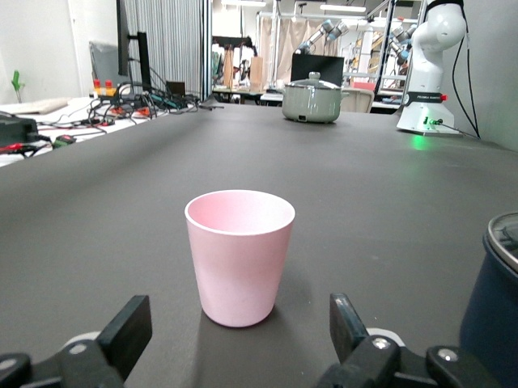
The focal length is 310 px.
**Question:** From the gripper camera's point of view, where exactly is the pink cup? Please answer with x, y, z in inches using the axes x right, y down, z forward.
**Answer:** (-0.3, 2.0, 7.9)

